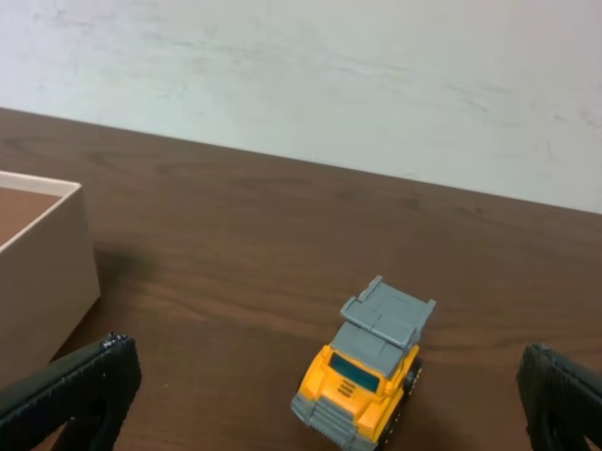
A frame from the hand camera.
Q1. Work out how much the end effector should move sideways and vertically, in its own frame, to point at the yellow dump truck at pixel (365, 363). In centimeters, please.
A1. Right: 2.3 cm / down: 9.8 cm

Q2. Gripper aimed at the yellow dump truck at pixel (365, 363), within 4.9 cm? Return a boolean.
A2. False

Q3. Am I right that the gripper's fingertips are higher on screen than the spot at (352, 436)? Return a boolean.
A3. True

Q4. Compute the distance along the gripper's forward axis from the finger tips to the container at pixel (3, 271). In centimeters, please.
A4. 10.8 cm

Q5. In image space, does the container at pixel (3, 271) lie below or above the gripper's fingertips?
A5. Above

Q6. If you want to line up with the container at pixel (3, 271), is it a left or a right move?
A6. Left

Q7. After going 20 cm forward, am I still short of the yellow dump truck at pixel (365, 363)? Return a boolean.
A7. False

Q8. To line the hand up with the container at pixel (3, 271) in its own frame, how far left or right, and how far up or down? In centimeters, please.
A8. Left: 16.9 cm / down: 3.9 cm

